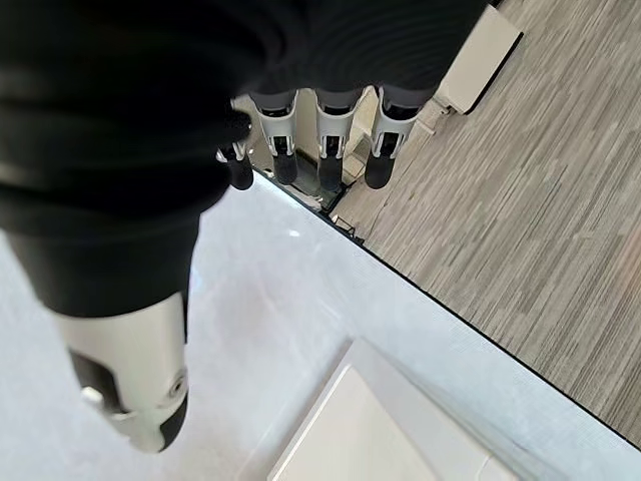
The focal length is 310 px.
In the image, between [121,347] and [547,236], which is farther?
[547,236]

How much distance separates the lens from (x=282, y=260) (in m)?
0.497

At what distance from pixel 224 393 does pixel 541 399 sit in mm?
508

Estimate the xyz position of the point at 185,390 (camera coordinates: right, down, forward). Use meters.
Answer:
(-0.032, 0.036, 0.085)

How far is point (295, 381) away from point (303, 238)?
224 millimetres

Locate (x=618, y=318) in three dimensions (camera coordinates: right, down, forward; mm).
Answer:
(935, 187, 928)

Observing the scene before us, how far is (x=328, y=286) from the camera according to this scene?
0.503 metres

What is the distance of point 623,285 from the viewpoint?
974mm

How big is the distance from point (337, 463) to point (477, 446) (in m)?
0.154

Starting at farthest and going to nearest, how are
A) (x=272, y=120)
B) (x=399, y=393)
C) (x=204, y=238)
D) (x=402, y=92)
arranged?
(x=204, y=238)
(x=399, y=393)
(x=272, y=120)
(x=402, y=92)

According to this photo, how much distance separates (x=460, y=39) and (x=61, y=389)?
59.6cm

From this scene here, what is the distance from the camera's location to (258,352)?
487 millimetres

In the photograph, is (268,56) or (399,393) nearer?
(268,56)

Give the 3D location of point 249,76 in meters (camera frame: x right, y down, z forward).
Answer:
(-0.012, -0.038, 0.067)

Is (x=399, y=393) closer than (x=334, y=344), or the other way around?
(x=399, y=393)

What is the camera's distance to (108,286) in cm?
6.0

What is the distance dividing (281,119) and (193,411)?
0.473m

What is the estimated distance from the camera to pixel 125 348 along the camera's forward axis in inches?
2.65

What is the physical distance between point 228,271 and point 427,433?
0.344 metres

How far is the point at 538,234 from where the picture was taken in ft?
4.676

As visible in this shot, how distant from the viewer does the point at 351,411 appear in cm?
34.3

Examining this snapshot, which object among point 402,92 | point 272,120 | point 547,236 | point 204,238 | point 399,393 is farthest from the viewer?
point 547,236

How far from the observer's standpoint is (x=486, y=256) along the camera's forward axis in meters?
1.656
